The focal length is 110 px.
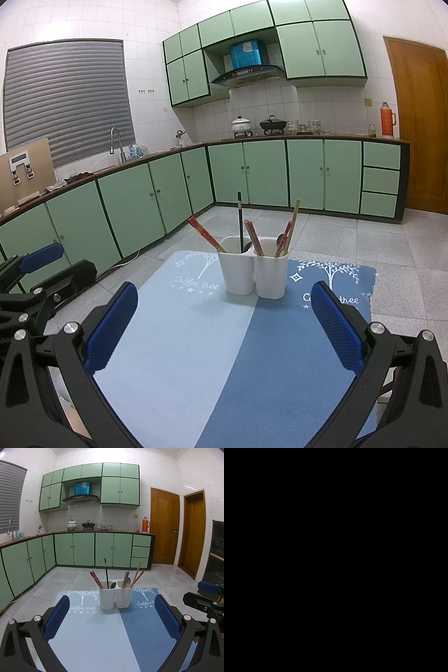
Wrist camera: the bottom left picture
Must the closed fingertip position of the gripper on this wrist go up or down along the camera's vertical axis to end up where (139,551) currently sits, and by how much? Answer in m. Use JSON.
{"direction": "up", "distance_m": 0.208}

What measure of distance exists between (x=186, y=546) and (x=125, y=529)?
175.6cm

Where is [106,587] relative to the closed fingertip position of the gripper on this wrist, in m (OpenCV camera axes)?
(-0.025, 0.083, 0.337)

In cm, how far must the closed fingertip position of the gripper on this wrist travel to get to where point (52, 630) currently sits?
8.4

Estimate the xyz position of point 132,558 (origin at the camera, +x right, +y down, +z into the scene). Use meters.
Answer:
(0.410, -0.042, 2.121)

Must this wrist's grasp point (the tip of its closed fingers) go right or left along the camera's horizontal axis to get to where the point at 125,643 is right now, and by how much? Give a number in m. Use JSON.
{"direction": "right", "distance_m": 0.047}

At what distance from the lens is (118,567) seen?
2.199 m

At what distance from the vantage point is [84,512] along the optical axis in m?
2.342

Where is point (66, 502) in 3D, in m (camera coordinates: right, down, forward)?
(-1.049, -1.343, 2.031)

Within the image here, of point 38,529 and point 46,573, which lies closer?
point 46,573

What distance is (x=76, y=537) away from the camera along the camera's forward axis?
2.026 meters

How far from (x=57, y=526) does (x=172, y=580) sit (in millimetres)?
2978

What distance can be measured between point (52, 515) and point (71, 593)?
267.0cm

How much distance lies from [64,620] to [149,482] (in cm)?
305.6

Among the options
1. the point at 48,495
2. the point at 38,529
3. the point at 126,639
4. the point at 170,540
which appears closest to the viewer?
the point at 126,639

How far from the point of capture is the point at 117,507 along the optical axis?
2196 millimetres

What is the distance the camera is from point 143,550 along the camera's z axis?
2.065 meters

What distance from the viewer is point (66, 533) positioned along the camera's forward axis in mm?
1999

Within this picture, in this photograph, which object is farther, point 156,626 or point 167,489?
point 167,489

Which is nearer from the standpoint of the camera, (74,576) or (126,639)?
(126,639)

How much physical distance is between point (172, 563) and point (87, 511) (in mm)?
2685

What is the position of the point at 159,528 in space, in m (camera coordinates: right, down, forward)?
(1.215, -0.820, 2.431)

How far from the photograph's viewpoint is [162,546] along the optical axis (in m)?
2.576

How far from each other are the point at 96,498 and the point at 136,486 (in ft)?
2.898

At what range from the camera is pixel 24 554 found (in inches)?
44.98

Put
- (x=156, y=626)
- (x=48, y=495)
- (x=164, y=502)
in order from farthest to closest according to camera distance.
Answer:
(x=164, y=502) → (x=48, y=495) → (x=156, y=626)

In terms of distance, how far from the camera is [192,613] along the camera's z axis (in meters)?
0.923
